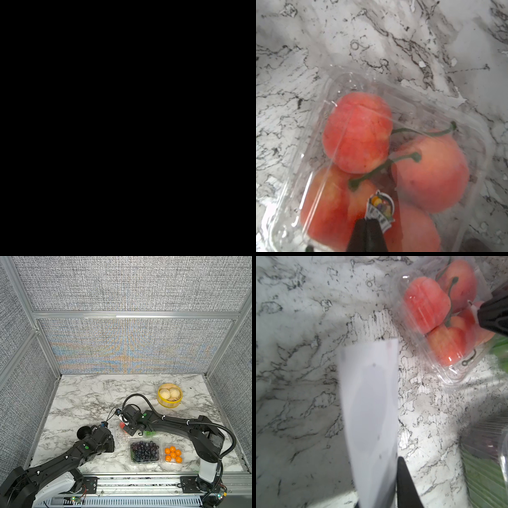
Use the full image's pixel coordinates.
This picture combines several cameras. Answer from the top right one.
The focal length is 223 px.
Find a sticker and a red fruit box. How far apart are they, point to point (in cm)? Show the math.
Sticker: at (381, 207), depth ≈ 11.2 cm
Red fruit box: at (357, 135), depth ≈ 11.4 cm
Difference in the image plane ≈ 3.6 cm
Depth difference = 11.4 - 11.2 = 0.2 cm
Total distance = √(difference in the image plane² + depth difference²) = √(3.6² + 0.2²) = 3.6 cm
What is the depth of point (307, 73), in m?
0.15
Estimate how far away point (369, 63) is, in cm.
15.2
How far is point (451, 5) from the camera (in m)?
0.16
